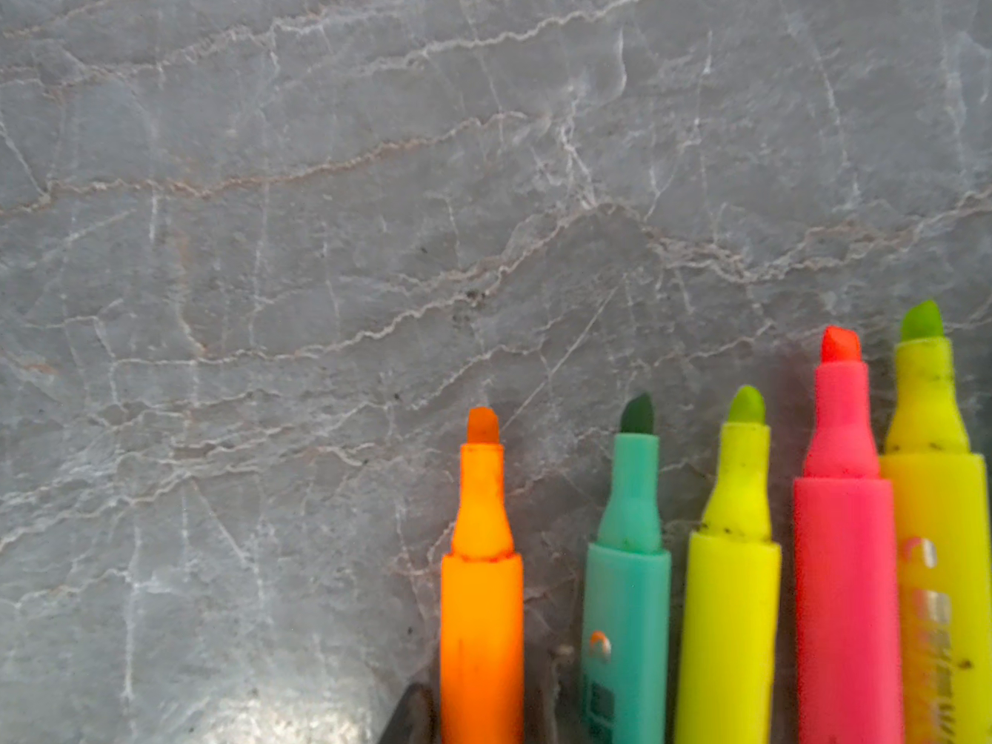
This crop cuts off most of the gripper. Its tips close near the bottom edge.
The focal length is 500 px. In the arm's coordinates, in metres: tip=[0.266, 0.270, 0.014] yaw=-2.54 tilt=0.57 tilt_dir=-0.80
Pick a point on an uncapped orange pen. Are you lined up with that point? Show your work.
Uncapped orange pen: at (482, 586)
Spot straight below the gripper: (475, 714)
Offset right in the picture ≈ 0.002 m
Offset up in the picture ≈ 0.024 m
Picture right, in the arm's axes = (cos(yaw), sin(yaw)) = (cos(-2.54), sin(-2.54)) = (-0.824, -0.566)
Picture up, in the arm's axes = (-sin(yaw), cos(yaw)) = (0.566, -0.824)
Move = offset right · picture right + offset up · picture up = 0.002 · (-0.824, -0.566) + 0.024 · (0.566, -0.824) = (0.012, -0.021) m
Goal = tip + move = (0.266, 0.270) + (0.012, -0.021) = (0.278, 0.249) m
Distance to move = √(0.012² + (-0.021)²) = 0.024 m
Lined up (within 0.02 m)? 0.024 ≥ 0.02, so no
